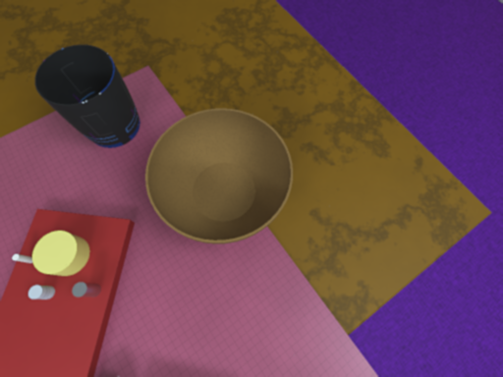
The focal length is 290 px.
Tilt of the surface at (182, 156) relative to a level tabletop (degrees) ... 55
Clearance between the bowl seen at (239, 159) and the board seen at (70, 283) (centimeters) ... 5
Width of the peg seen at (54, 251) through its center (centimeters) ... 5
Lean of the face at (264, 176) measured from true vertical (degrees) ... 44
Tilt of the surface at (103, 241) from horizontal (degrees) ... 0
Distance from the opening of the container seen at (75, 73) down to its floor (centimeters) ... 10
